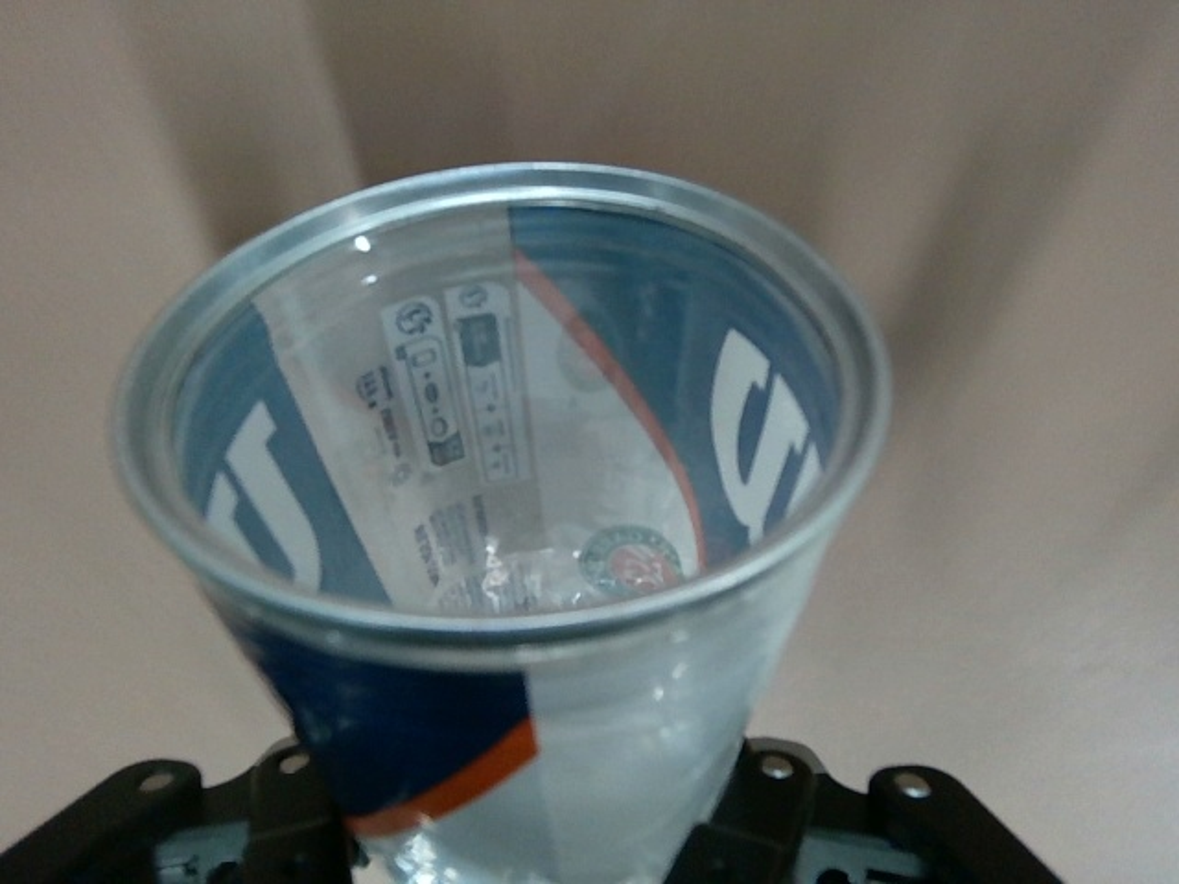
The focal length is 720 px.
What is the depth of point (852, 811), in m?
0.109
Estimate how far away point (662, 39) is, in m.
0.105
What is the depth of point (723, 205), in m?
0.125
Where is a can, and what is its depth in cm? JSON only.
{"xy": [501, 446], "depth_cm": 15.9}
